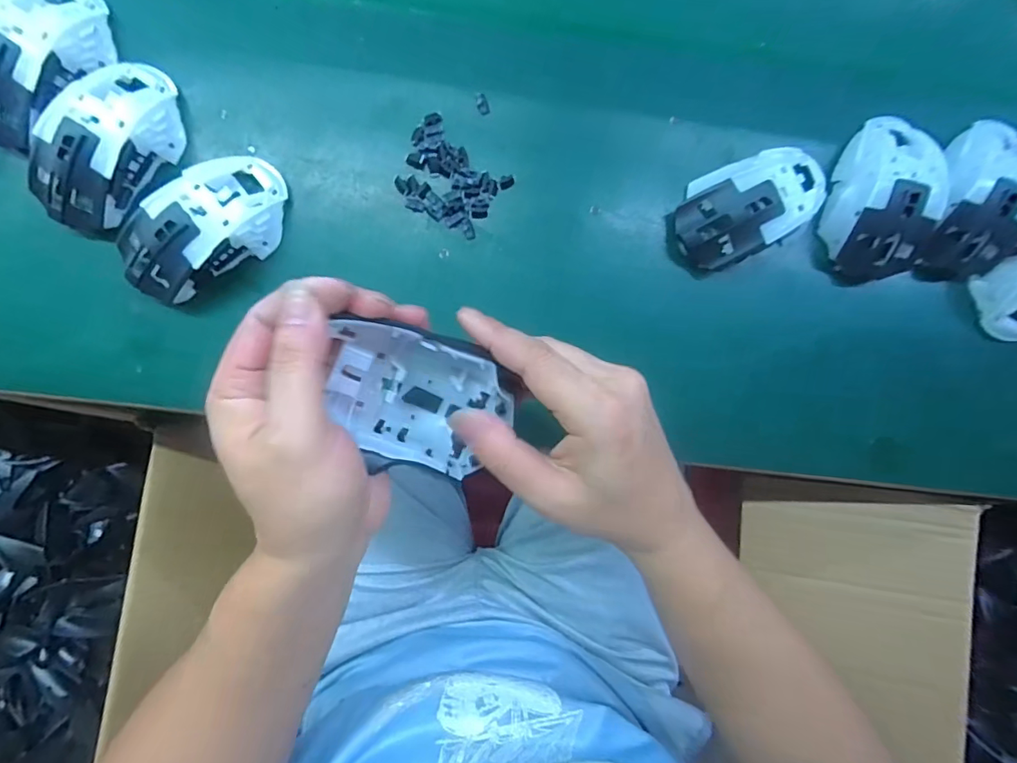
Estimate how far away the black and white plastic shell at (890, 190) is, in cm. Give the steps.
Edges: (881, 116), (881, 279)
Physical size ≈ 11.9 cm
Apparent size = 279 - 116 = 163 px
Focal length ≈ 490 px
Distance = focal length · physical size / apparent size = 490 · 11.9 / 163 = 35.8 cm
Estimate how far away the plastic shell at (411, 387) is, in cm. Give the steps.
Edges: (323, 391), (522, 391)
Physical size ≈ 10.2 cm
Apparent size = 522 - 323 = 199 px
Distance = focal length · physical size / apparent size = 490 · 10.2 / 199 = 25.1 cm
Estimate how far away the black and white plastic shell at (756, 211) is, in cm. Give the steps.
Edges: (667, 244), (822, 169)
Physical size ≈ 12.3 cm
Apparent size = √((822 - 667)² + (244 - 169)²) = 172 px
Distance = focal length · physical size / apparent size = 490 · 12.3 / 172 = 35.0 cm
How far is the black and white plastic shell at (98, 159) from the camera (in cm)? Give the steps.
Edges: (172, 80), (47, 213)
Physical size ≈ 11.8 cm
Apparent size = √((172 - 47)² + (213 - 80)²) = 183 px
Distance = focal length · physical size / apparent size = 490 · 11.8 / 183 = 31.6 cm
